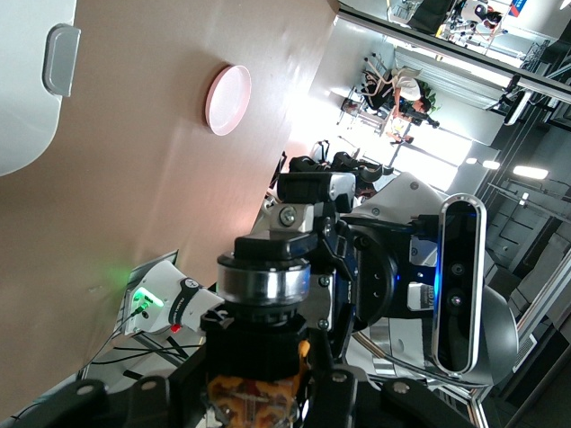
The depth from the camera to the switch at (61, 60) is 33 cm.
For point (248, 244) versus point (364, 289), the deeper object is point (364, 289).
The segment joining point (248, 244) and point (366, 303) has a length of 13 cm.
